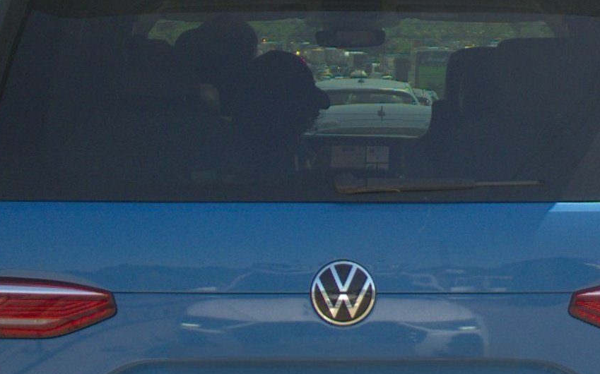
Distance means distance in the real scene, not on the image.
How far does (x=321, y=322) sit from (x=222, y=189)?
40 centimetres

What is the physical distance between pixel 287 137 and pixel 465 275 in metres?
0.46

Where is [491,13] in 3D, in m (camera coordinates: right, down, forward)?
(0.39, -0.35, 4.89)

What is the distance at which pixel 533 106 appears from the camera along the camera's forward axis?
4.99 m

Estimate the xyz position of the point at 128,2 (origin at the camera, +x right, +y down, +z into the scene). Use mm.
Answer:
(-349, -375, 4961)

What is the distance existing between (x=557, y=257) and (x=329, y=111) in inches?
29.3

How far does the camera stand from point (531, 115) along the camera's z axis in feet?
16.3

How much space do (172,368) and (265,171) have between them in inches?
16.9

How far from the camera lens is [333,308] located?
482 cm

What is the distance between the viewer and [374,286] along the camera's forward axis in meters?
4.81

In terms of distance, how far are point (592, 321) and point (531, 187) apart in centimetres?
31

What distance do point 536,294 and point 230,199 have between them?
643 mm

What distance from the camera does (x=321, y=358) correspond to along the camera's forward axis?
4819mm

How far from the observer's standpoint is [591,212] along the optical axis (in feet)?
15.9

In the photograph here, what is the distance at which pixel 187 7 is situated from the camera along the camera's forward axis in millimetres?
4940

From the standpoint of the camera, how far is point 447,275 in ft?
15.8

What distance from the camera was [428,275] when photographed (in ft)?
15.9

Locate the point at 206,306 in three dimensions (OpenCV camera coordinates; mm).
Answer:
(-184, 236, 4825)
